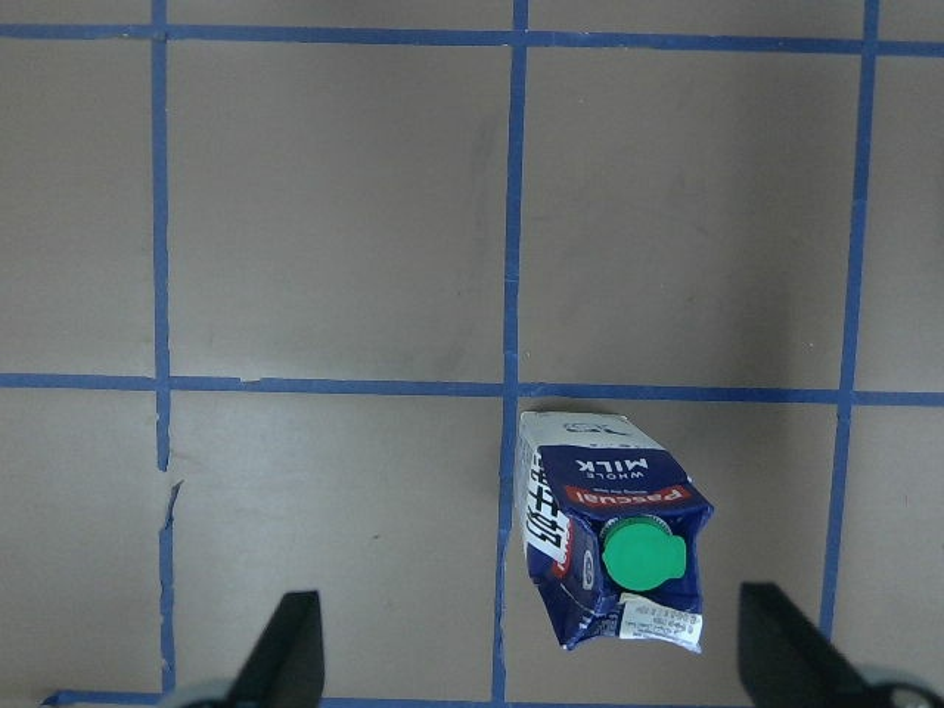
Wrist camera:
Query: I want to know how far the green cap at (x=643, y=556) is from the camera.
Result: Approximately 296 millimetres
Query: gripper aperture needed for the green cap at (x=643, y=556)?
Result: Approximately 35 millimetres
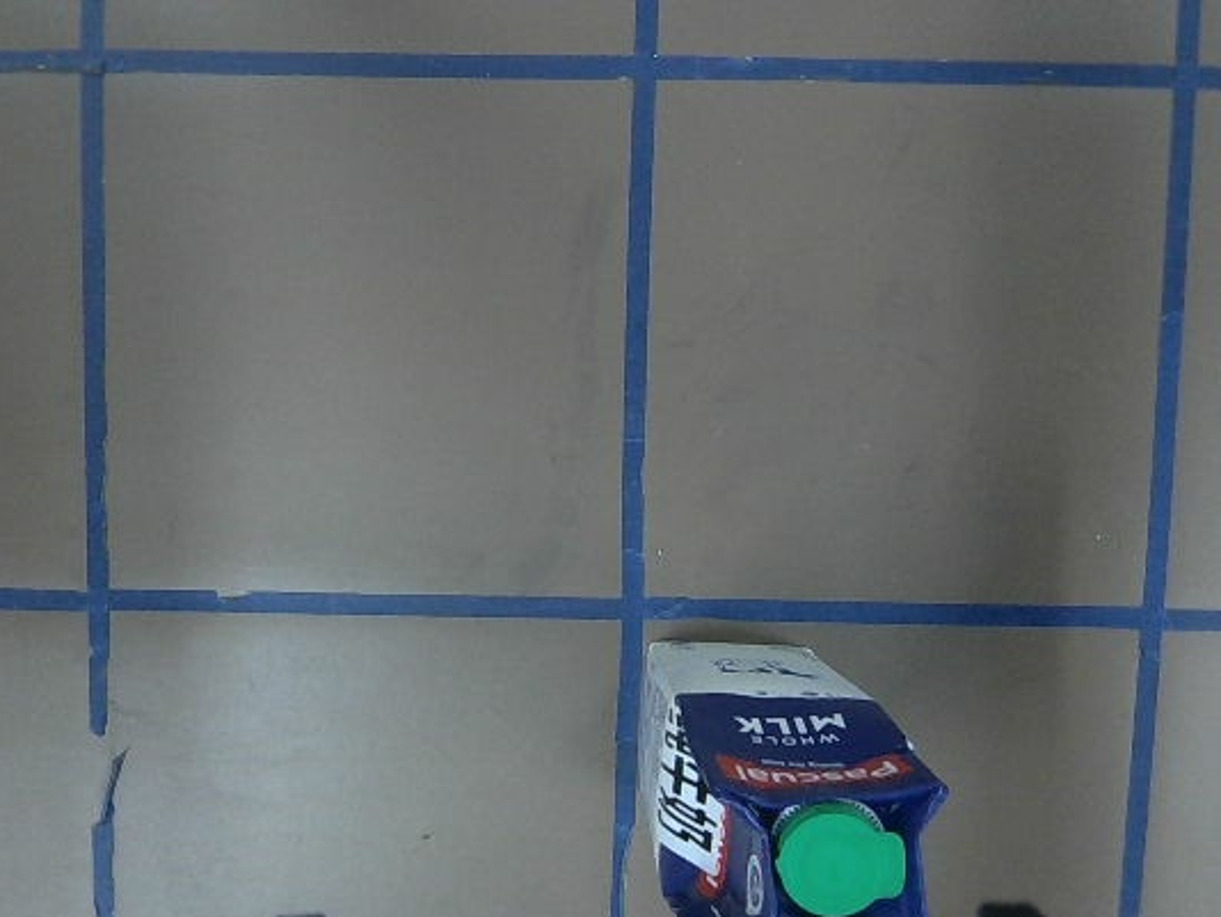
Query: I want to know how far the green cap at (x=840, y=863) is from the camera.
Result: Approximately 297 millimetres
